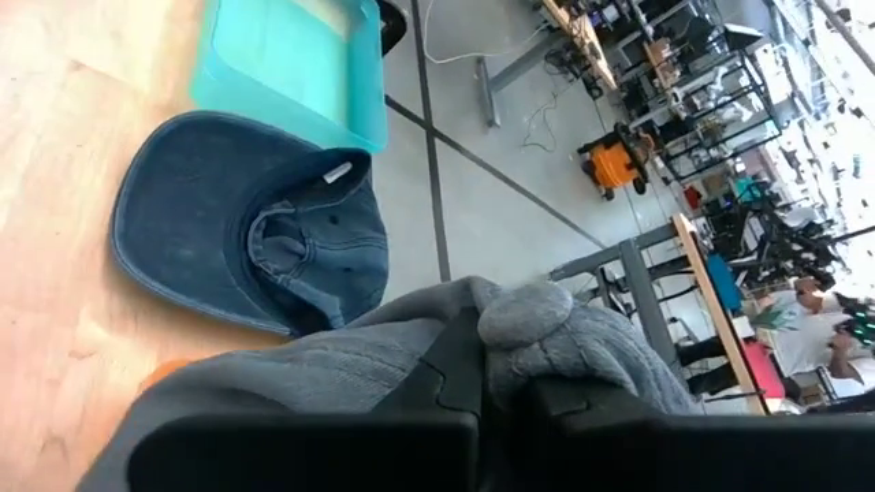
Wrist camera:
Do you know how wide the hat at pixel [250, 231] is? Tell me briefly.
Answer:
Somewhere near 21.9 cm.
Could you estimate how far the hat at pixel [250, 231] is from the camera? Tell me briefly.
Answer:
36.9 cm from the camera.
